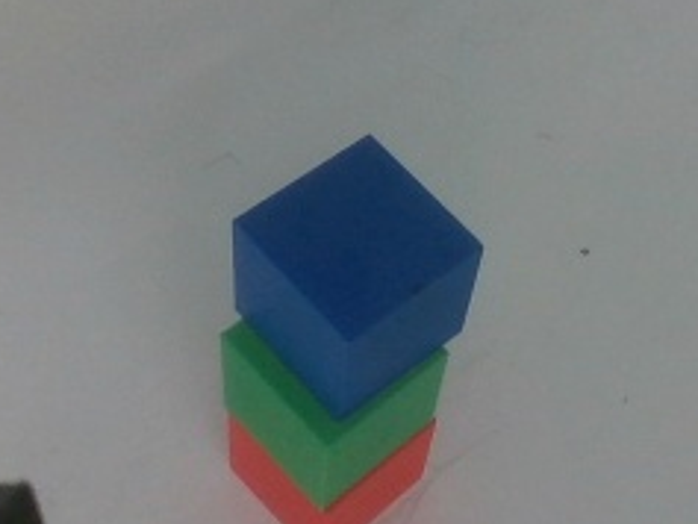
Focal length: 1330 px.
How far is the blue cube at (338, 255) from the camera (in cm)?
39.1
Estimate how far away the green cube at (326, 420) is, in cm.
42.9
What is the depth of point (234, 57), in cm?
61.1
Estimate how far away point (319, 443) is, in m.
0.390
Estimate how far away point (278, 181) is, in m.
0.572
